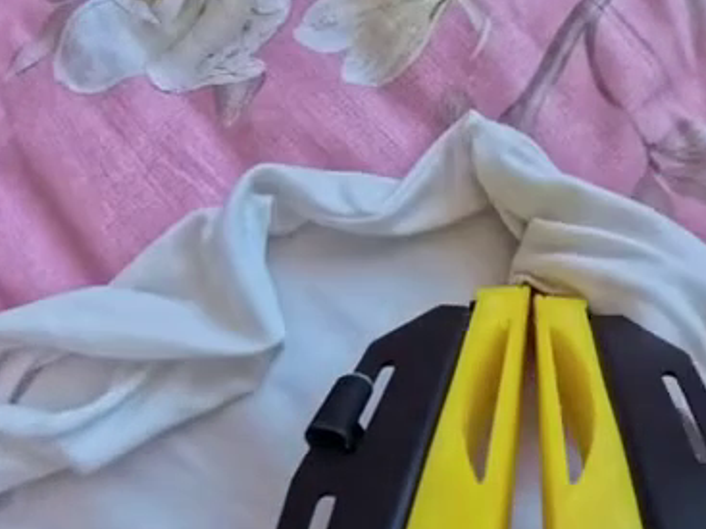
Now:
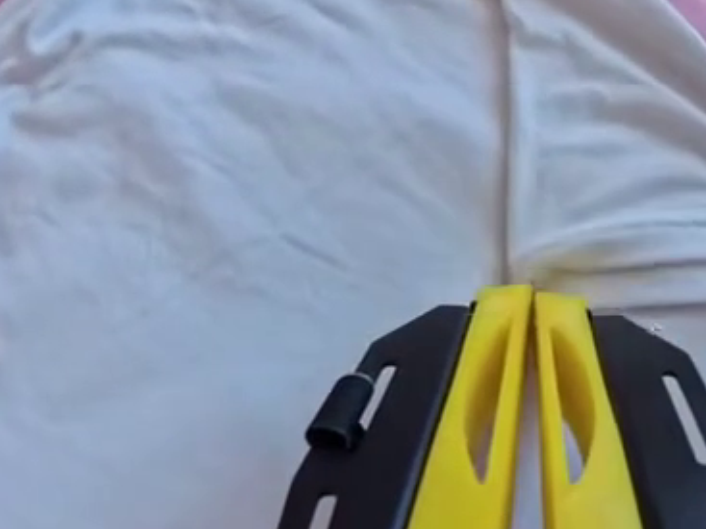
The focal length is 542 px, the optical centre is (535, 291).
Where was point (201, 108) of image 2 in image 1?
out of view
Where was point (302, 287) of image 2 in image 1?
out of view
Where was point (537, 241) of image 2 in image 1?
out of view
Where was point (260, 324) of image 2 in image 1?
out of view
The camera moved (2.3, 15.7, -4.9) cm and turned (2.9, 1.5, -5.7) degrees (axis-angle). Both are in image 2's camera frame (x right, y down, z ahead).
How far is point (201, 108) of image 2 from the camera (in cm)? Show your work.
Same point in image 1: out of view, so can't triangulate
Estimated depth ≈ 19.3 cm
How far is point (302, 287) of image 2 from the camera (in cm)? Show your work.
Same point in image 1: out of view, so can't triangulate
Estimated depth ≈ 18.9 cm
